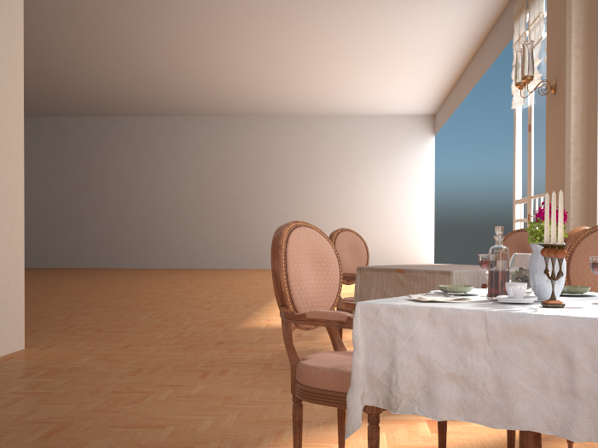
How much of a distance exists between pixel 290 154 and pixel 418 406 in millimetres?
17839

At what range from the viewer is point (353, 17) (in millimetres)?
10916

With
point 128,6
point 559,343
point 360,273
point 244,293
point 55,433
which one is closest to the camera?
point 559,343

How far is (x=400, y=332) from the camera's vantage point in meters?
2.13

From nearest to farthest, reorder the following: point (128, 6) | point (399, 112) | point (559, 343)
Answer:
point (559, 343)
point (128, 6)
point (399, 112)

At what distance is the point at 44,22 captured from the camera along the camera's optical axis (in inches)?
446

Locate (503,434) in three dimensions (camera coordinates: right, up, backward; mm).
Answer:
(902, -928, -3283)

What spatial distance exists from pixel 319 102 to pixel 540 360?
16.3 meters

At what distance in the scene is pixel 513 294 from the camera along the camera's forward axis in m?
2.17

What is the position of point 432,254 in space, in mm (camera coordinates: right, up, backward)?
(3441, -795, -19463)

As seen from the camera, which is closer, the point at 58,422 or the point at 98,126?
the point at 58,422

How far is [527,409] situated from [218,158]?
18336mm

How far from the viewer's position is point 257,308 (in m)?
9.06

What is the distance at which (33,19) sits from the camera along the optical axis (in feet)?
36.6

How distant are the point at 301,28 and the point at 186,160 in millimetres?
9057

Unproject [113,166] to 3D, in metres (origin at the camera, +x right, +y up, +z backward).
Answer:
(-4.87, 1.50, -20.11)

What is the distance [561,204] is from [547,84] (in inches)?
157

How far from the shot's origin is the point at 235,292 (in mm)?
11654

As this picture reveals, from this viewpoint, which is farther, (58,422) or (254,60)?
(254,60)

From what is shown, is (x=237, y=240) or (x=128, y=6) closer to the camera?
(x=128, y=6)

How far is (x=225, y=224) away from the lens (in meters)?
19.9

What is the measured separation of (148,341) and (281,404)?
258 centimetres

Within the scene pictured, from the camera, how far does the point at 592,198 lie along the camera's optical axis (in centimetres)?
504
